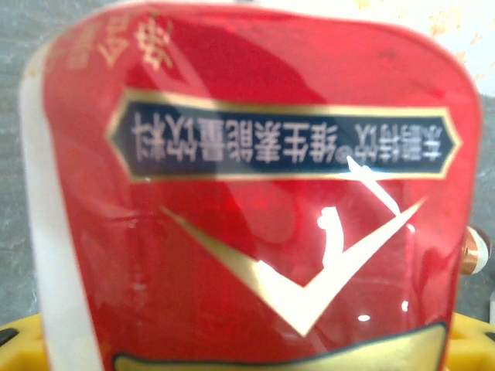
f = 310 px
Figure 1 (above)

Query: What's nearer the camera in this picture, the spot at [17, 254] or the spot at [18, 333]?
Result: the spot at [18, 333]
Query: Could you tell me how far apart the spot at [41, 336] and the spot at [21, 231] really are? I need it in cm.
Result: 27.4 cm
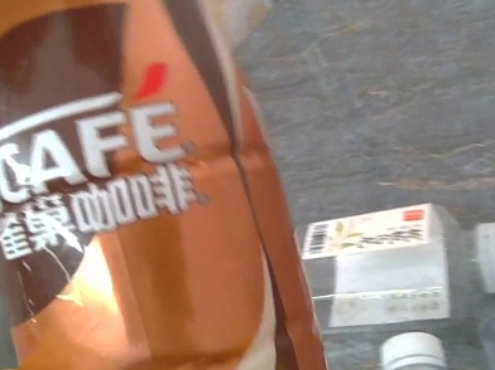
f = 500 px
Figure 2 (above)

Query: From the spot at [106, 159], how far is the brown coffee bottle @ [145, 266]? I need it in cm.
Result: 1.9 cm
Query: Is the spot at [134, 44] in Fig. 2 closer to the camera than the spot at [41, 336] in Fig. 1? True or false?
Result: false
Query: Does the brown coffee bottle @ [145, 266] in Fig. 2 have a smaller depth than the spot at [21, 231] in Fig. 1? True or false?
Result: true
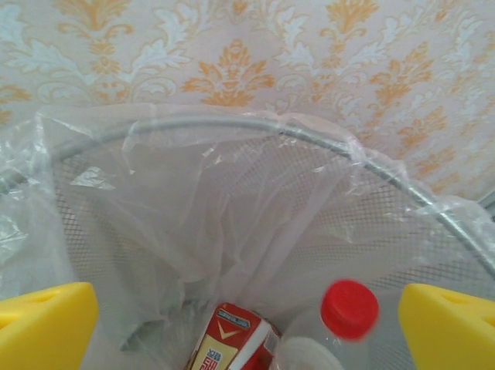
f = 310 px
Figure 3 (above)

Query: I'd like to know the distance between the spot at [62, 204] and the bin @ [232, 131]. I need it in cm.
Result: 9.7 cm
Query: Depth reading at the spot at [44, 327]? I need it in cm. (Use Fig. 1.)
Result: 6.5 cm
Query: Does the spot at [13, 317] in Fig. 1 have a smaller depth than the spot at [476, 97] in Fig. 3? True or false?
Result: true
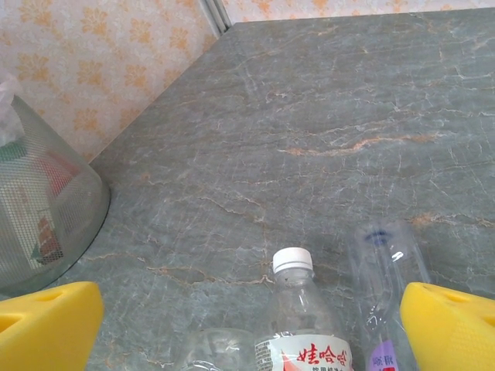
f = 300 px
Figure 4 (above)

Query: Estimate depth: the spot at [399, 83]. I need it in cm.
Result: 37.8 cm
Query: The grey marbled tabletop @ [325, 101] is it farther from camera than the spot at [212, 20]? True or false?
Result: false
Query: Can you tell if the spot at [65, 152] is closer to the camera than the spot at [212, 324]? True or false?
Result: false
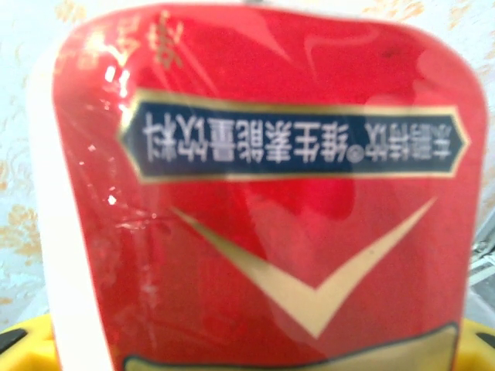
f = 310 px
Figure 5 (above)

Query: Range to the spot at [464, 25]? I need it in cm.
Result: 25.8 cm
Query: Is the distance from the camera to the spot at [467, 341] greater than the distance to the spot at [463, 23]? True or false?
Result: false
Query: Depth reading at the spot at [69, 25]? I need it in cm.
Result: 15.7 cm
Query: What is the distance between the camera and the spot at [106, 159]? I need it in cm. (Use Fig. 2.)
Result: 8.3 cm
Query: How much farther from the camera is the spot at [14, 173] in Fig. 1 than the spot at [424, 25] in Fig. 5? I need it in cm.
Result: 6.2 cm
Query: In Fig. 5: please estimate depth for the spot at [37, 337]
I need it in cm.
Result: 6.1 cm
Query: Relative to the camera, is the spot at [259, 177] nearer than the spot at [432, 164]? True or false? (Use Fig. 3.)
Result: true
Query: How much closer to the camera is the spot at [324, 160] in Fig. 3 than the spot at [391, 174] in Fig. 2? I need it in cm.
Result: 21.3 cm
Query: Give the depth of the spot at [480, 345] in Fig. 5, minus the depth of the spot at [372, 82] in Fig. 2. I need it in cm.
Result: -42.8 cm
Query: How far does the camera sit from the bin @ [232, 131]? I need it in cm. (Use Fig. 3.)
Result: 17.0 cm
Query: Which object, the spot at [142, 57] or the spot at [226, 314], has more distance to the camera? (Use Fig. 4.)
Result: the spot at [142, 57]
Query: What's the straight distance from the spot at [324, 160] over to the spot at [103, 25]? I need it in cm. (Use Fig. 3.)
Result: 13.4 cm
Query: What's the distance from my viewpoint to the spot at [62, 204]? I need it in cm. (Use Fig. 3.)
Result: 15.5 cm
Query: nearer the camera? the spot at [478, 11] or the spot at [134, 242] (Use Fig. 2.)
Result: the spot at [134, 242]
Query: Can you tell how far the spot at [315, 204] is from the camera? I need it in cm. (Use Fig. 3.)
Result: 19.7 cm
